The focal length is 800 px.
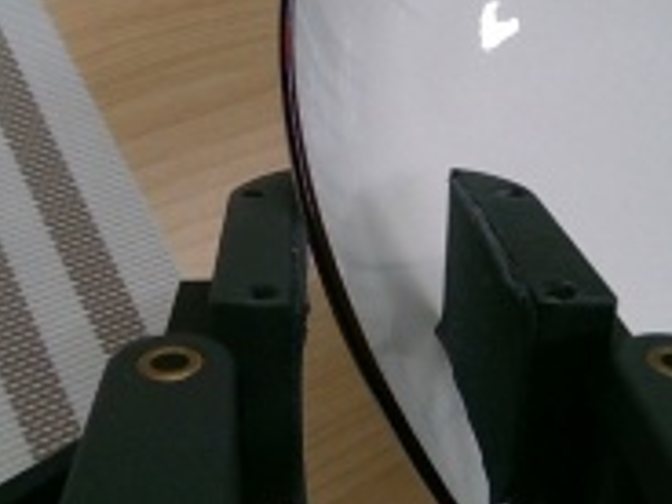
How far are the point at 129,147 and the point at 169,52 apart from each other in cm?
3.7

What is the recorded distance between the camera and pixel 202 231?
0.682 feet

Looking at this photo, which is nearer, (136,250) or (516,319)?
(516,319)

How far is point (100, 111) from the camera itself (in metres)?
0.21

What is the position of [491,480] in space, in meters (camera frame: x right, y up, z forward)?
(0.016, -0.024, 0.086)

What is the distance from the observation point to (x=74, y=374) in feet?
0.59

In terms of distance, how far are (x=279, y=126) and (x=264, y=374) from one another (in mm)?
165

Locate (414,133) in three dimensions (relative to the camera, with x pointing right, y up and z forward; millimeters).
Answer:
(12, 19, 126)

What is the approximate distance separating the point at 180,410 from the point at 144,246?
141 mm

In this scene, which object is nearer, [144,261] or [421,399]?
[421,399]

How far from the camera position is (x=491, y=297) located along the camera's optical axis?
8.4 cm

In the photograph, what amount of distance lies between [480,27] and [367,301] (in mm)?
73

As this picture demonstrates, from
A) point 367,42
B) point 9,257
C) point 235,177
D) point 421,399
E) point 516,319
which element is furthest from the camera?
point 235,177

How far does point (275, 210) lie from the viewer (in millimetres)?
94

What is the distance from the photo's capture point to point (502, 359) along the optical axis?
0.08m

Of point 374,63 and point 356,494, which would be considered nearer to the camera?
point 374,63

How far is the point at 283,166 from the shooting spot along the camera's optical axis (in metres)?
0.23

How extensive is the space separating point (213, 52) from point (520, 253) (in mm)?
176

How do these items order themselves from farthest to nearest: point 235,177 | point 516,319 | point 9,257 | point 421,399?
1. point 235,177
2. point 9,257
3. point 421,399
4. point 516,319

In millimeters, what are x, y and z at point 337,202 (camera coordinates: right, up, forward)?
(0, 6, 100)

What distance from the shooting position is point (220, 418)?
64mm

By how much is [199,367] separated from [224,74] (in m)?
0.18

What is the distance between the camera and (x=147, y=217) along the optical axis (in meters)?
0.20
